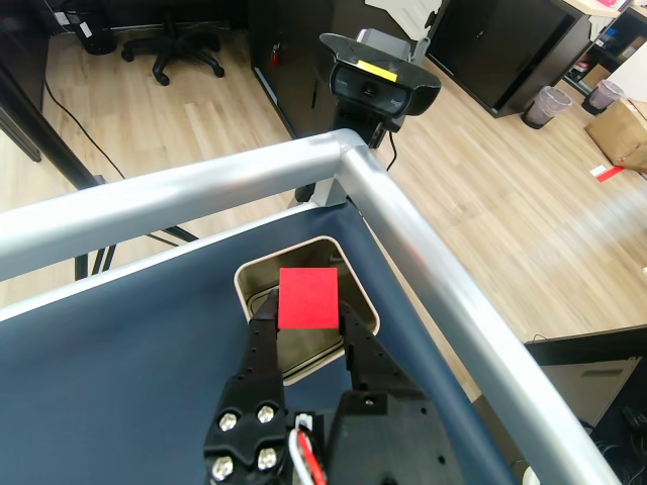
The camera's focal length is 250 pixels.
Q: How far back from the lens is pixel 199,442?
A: about 19.5 centimetres
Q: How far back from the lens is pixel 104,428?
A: about 18.7 centimetres
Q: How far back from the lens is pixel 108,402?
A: about 19.3 centimetres
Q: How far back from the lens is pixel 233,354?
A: about 22.1 centimetres
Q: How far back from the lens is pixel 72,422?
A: about 18.4 centimetres
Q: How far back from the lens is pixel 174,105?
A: about 147.5 centimetres
